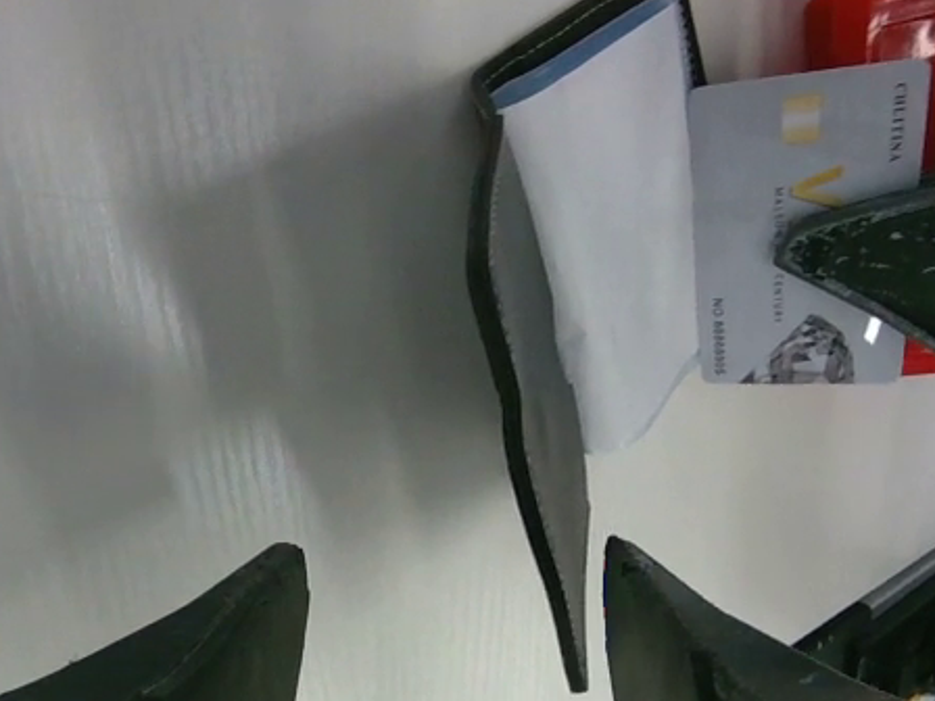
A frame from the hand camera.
**What lateral correction lines the TCP up with the thin glossy pale card located at (748,188)? Use centimeters. Use signs: + is right.**
7.7

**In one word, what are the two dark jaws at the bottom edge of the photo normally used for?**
Gripping

**What's the distance to the thin glossy pale card located at (748,188) from the camera position? Use centimeters.**
21.4

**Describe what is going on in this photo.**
A dark-edged, stitched folding item lies open on a pale surface, with a white sheet-like piece inside it. To its right is a plastic card with printing on it, partly hidden by a dark green pointed object, and something red is behind the card. Dark jaws come into view at the bottom.

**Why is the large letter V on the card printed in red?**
The large letter V on the card is gold-yellow, not red.

